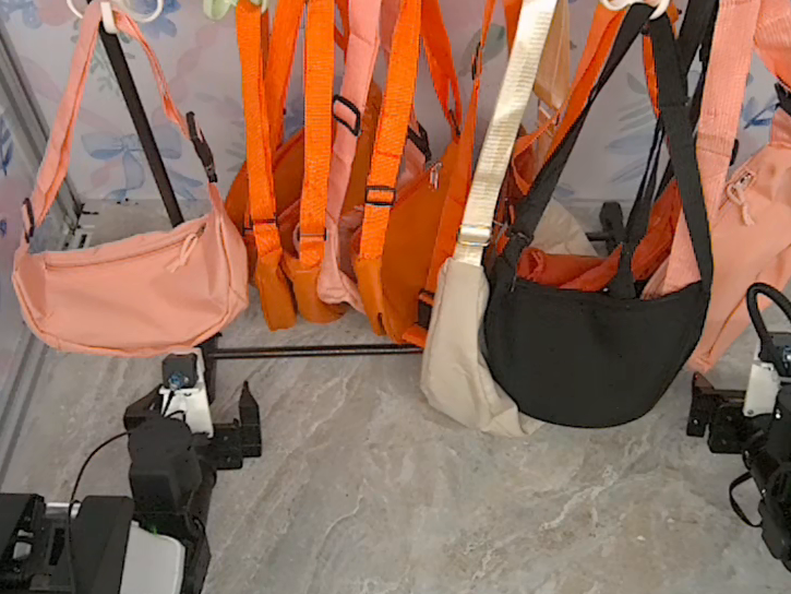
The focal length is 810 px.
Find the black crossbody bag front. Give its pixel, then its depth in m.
(558, 354), 0.965 m
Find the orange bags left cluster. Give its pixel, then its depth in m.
(350, 194), 0.872 m
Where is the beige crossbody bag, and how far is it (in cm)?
(456, 378), 91.8 cm
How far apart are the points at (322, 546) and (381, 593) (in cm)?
8.4
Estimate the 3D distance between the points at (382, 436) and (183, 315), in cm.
27.7
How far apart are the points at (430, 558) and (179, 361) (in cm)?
35.2
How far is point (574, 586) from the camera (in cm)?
88.0
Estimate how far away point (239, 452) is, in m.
0.870
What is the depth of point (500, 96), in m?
0.778
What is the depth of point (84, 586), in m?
0.478
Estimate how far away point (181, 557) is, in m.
0.696
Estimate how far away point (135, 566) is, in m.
0.598
